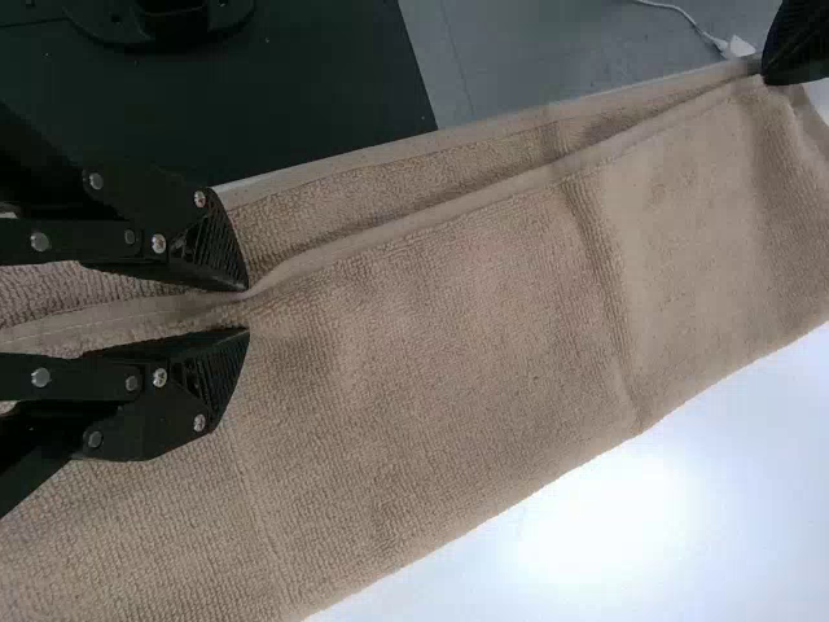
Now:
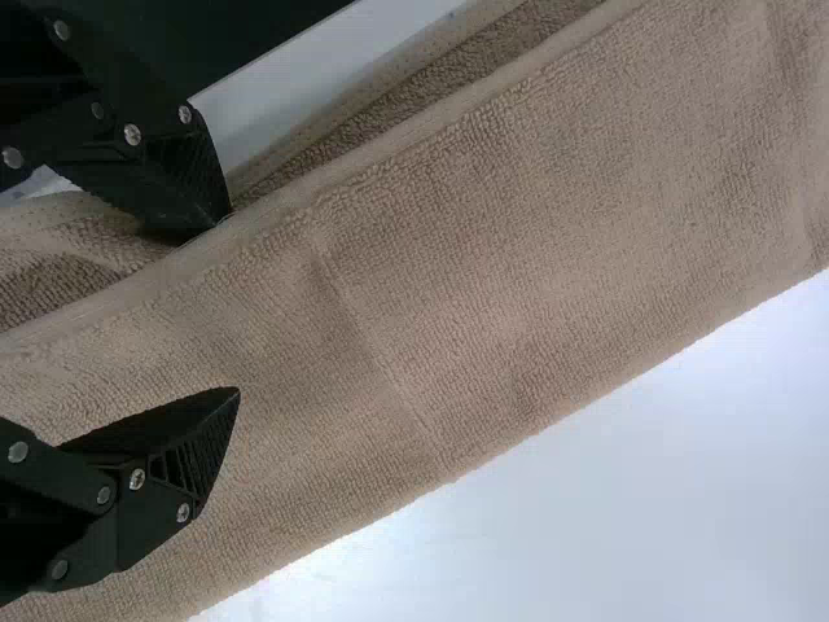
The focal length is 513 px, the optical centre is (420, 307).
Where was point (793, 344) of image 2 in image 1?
[623, 534]
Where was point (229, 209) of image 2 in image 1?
moved
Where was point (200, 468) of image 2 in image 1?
on the gripper
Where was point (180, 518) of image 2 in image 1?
on the gripper
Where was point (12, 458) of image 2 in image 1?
on the gripper
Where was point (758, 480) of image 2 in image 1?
out of view
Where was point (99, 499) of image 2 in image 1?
on the gripper
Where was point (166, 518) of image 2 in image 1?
on the gripper
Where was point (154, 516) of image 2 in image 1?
on the gripper
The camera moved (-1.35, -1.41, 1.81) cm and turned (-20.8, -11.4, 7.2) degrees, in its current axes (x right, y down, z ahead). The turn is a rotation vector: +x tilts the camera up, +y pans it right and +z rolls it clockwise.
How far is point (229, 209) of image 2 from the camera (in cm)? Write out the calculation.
In image 1: it moved, so can't triangulate
Depth by eye ≈ 19.7 cm
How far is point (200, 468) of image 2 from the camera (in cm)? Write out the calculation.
In image 1: it moves with the camera, so can't triangulate
Depth by eye ≈ 14.3 cm
